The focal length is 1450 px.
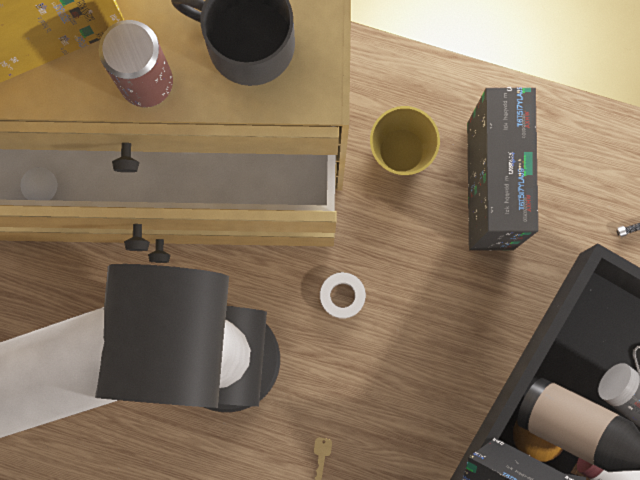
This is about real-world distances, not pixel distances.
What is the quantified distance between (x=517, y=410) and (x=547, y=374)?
0.059 metres

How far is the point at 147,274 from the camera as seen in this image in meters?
1.141

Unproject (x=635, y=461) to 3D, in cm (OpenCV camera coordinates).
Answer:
(35.6, 25.0, 163.0)

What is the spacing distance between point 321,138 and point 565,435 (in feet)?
1.622

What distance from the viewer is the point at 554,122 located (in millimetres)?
1844

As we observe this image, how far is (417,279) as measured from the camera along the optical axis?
71.74 inches

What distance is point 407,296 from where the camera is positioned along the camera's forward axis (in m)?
1.820

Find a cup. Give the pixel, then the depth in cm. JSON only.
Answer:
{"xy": [404, 140], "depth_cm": 183.8}

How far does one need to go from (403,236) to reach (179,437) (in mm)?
377

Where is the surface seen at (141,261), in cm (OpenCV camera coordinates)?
(-22.5, 2.7, 182.5)

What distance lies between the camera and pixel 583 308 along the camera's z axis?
1.815m

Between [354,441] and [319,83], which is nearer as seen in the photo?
[319,83]

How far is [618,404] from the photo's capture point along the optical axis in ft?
5.596

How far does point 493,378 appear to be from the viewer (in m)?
1.808

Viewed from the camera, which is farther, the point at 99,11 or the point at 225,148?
the point at 225,148

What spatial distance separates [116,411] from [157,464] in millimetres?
84

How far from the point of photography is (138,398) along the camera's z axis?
1130 millimetres

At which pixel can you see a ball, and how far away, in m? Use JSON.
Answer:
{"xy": [38, 184], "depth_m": 1.569}

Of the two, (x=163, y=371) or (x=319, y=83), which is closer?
(x=163, y=371)
